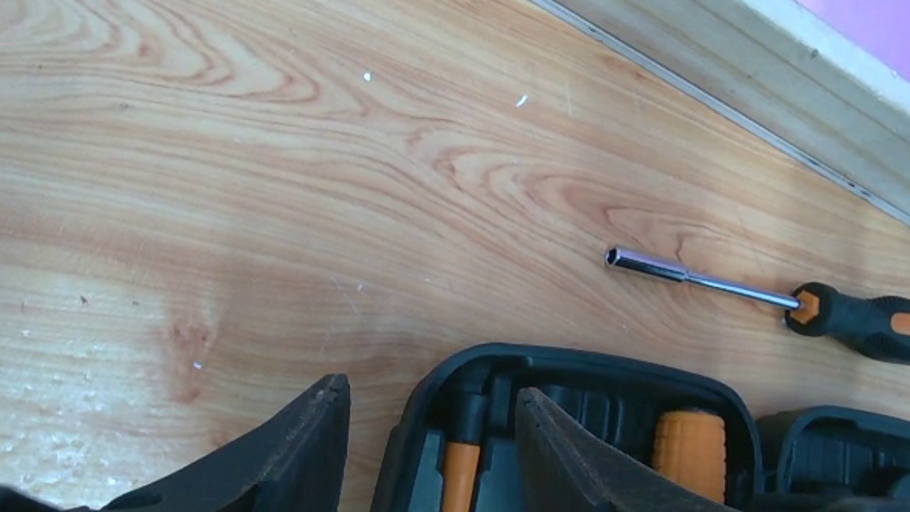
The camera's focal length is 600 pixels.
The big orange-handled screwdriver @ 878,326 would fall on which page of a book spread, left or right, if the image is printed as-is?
right
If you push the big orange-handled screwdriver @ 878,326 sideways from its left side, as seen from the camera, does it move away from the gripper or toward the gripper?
away from the gripper
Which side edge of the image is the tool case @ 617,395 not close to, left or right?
left
